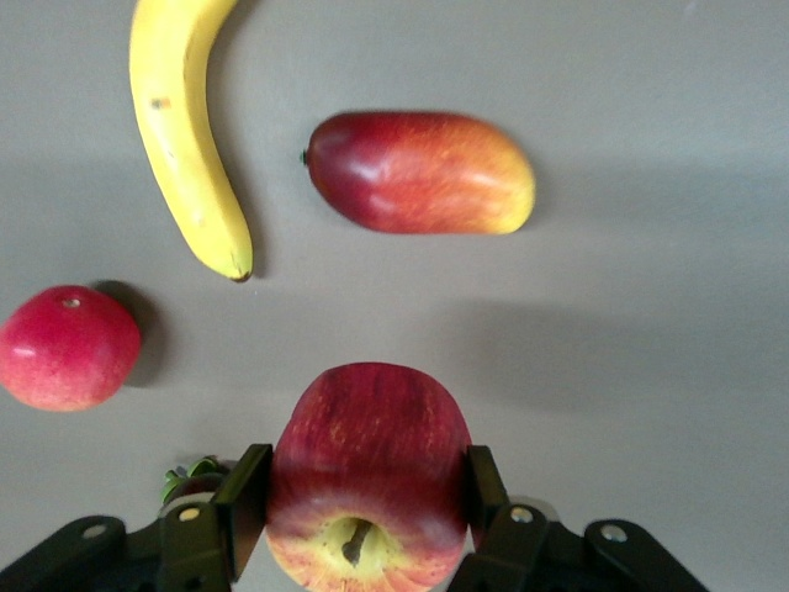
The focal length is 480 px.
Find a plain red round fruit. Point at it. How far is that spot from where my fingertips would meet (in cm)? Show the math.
Where the fingertips would meet: pixel (368, 481), depth ~ 16.4 cm
Plain red round fruit: pixel (69, 345), depth ~ 27.9 cm
Forward = object depth - fingertip depth = 27.9 - 16.4 = 11.5 cm
Right of the fingertips ~ -18.4 cm
Down from the fingertips ~ -3.6 cm
Straight-line distance = sqrt(forward**2 + right**2 + down**2) = sqrt(11.5**2 + (-18.4)**2 + (-3.6)**2) = 22.0 cm
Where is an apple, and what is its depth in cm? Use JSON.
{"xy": [367, 475], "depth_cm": 12.7}
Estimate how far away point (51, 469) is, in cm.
38.5
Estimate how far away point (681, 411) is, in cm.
30.0
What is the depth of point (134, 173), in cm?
30.9
